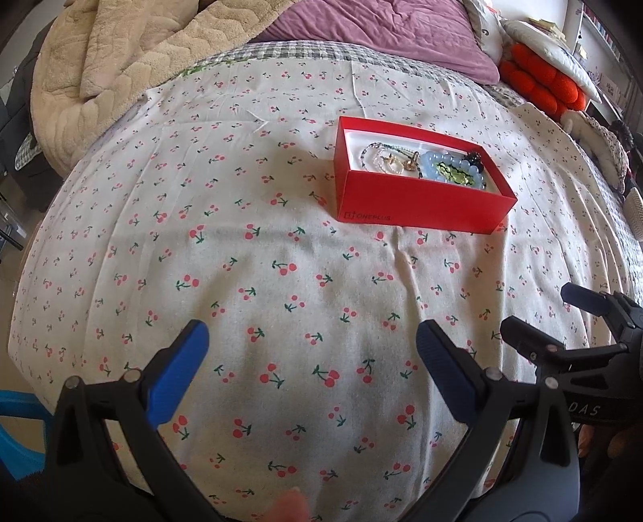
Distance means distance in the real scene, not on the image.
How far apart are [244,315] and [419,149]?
236 millimetres

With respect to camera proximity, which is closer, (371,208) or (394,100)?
(371,208)

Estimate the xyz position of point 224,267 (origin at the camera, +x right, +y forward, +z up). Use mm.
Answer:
(-69, 188, -11)

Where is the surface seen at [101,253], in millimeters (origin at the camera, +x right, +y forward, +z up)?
(-223, 194, 0)

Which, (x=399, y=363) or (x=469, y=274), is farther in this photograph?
(x=469, y=274)

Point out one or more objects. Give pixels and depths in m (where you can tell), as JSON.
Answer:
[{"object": "beige fleece blanket", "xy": [120, 60]}, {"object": "blue stool", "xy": [15, 453]}, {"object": "red box", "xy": [422, 204], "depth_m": 0.195}, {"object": "purple quilt", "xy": [382, 28]}, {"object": "pale blue bead bracelet", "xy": [454, 166]}]

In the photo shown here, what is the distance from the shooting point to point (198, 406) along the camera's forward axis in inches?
5.11

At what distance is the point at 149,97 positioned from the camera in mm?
343

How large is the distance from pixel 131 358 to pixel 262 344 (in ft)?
0.363

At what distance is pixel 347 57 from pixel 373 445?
1.885 feet

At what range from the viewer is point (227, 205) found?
0.215m

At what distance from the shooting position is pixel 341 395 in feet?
0.471

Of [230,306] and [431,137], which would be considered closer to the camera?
[230,306]

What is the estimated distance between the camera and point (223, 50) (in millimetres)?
393

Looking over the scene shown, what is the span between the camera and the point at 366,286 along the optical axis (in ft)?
0.621

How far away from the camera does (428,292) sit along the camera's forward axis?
18.9cm

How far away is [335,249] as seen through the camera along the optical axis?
0.204 meters

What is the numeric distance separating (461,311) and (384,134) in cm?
18.8
